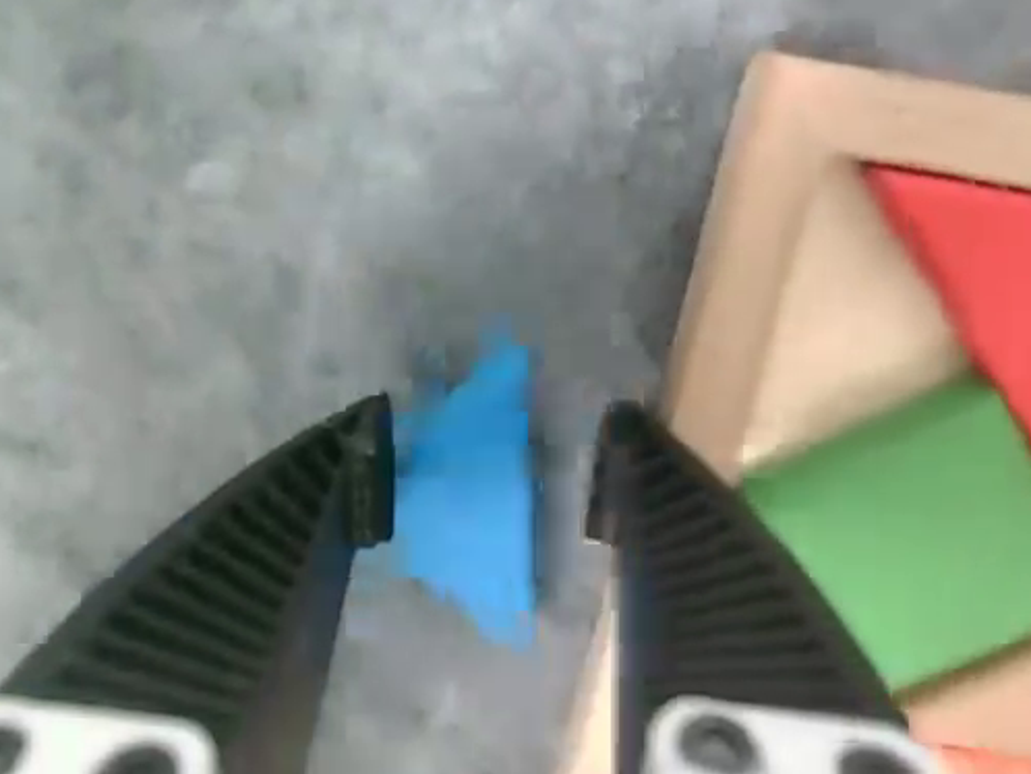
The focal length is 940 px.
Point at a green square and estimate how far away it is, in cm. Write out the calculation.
Location: (922, 518)
Edges: (867, 423), (976, 658)
Apparent span = √((976 − 867)² + (658 − 423)²) = 259 px
Physical span ≈ 3.3 cm
Depth = focal length × physical span ÷ apparent span = 940 × 3.3 ÷ 259 = 12.0 cm
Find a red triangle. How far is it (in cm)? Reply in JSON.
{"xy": [1013, 259], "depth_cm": 10.6}
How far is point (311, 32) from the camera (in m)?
0.114
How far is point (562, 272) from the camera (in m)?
0.120
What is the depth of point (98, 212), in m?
0.125
